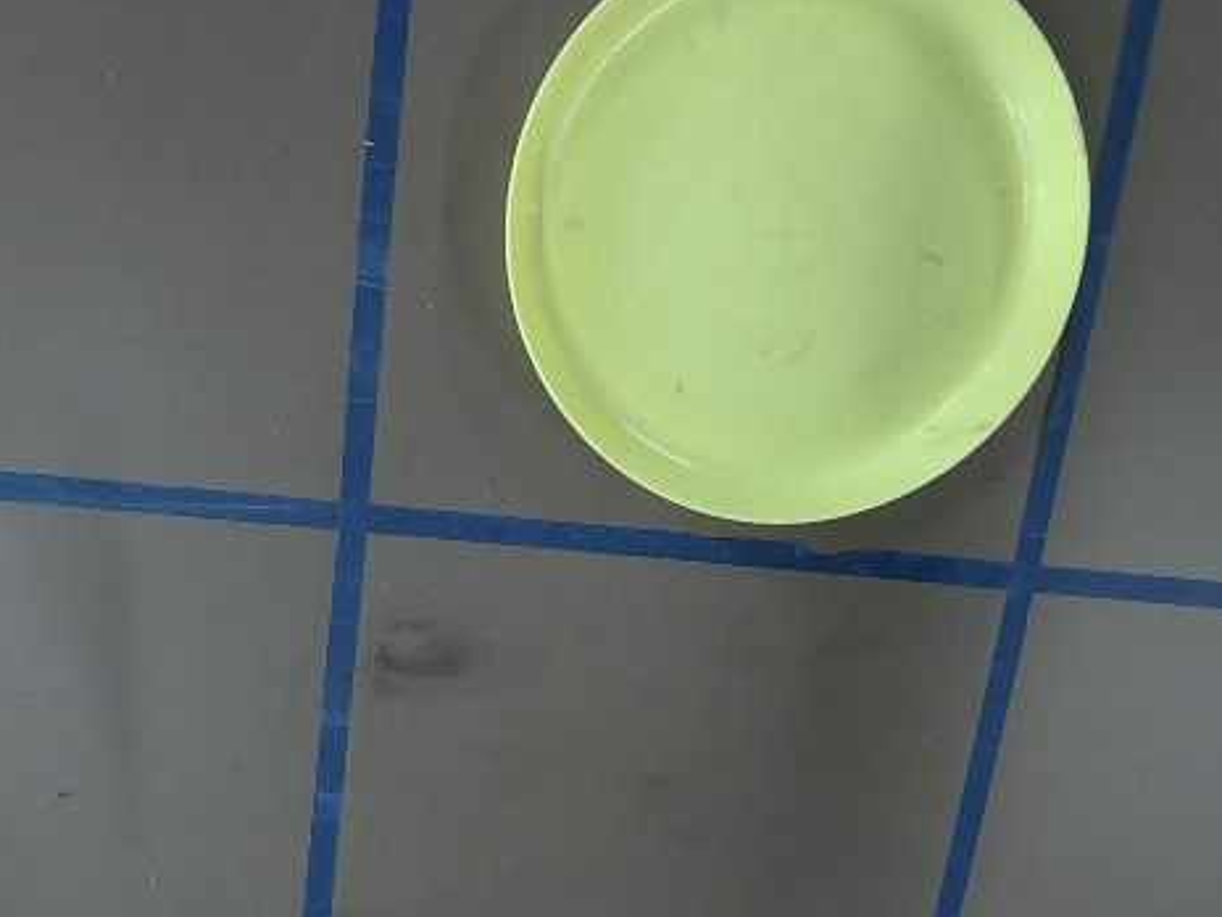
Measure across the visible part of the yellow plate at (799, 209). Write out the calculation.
True size ~ 18.5 cm
Edge pixels: (506, 217), (1089, 217)
Size in the image = 1089 - 506 = 583 px
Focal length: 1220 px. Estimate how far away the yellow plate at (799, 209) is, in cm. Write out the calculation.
Distance = focal length * true size / size in the image = 1220 * 18.5 / 583 = 38.7 cm
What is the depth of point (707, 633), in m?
0.430
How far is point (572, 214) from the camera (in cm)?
38.6
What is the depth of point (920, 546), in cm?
42.7
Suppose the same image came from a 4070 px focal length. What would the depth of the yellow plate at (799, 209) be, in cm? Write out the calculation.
Distance = focal length * true size / size in the image = 4070 * 18.5 / 583 = 129.2 cm
